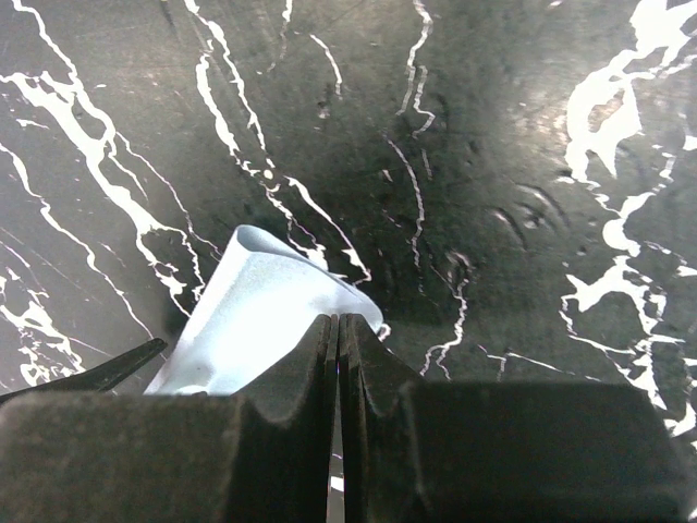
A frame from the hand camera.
distance camera the spot at pixel column 127, row 224
(Unit: inches) Reply in plain English. -> The camera is separated from the spot at pixel column 127, row 224 by 6.3 inches.
From this vantage point, how far off is the spot at pixel column 215, row 46? (Unit: inches) Reply in plain English. -> The distance between the lens and the spot at pixel column 215, row 46 is 4.6 inches.
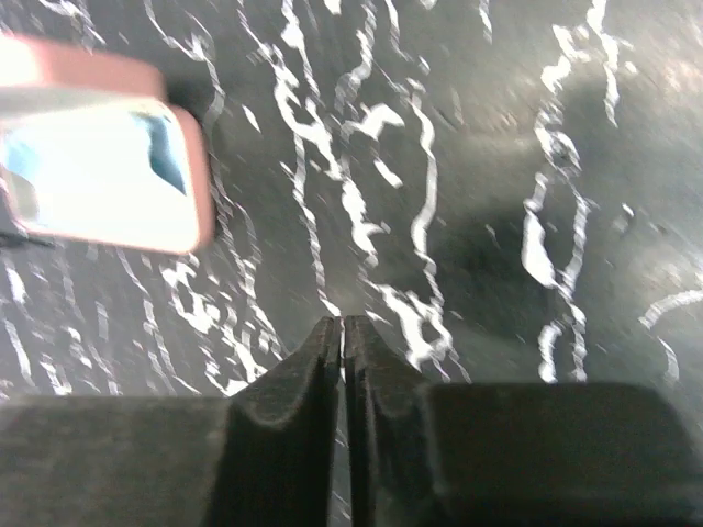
distance camera the spot at pixel column 367, row 214
(Unit: inches) Reply in plain English. -> The camera is separated from the spot at pixel column 367, row 214 by 7.2 inches.
From this vantage point, how far off is the spot at pixel column 357, row 177? (Unit: inches) Reply in plain English. -> The distance between the lens and the spot at pixel column 357, row 177 is 7.1 inches.
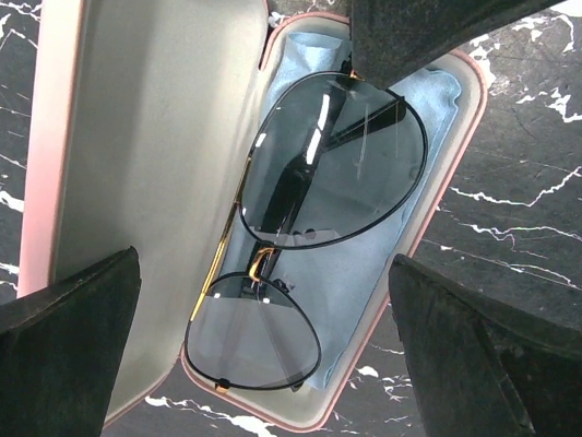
distance camera the spot at pixel column 480, row 240
(Unit: inches) Reply in plain English. -> The camera is separated from the spot at pixel column 480, row 240 by 6.8 inches.
From this vantage point, how far off is the spot at pixel column 122, row 107? (Unit: inches) Reply in plain English. -> The distance between the lens and the spot at pixel column 122, row 107 is 4.1 inches.
